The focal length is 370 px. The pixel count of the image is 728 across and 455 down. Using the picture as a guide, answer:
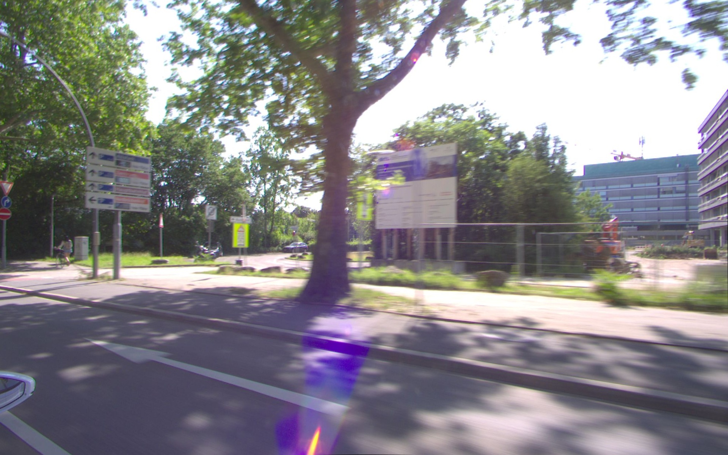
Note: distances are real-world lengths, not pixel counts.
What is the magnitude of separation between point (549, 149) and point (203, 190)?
3620cm

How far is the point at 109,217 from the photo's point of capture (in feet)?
107

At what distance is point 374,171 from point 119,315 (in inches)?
692

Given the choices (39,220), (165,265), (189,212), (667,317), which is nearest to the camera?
(667,317)

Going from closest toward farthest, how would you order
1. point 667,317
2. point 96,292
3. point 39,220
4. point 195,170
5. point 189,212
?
point 667,317, point 96,292, point 39,220, point 189,212, point 195,170

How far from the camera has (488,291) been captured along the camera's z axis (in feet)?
32.8

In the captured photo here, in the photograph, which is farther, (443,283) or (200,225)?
(200,225)

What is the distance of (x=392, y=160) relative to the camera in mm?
21631

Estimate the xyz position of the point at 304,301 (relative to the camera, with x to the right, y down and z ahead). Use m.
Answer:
(-1.37, 1.46, 8.46)

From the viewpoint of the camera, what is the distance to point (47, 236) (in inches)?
1128

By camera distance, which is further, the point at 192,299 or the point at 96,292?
the point at 96,292

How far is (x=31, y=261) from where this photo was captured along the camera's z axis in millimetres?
23237

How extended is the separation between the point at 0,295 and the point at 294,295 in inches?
352

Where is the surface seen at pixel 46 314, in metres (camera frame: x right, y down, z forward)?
(-6.78, 1.65, 7.93)

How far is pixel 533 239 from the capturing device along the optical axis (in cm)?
2037

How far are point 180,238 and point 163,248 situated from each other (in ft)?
5.34

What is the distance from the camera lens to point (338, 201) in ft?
28.5

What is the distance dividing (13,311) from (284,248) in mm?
47489

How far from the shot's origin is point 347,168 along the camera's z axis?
8857 mm

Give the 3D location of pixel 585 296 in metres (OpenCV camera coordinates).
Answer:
(5.31, 1.44, 8.95)

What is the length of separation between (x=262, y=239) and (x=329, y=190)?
45.7 meters

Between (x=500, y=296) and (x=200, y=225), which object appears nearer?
(x=500, y=296)

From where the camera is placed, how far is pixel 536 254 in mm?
20147
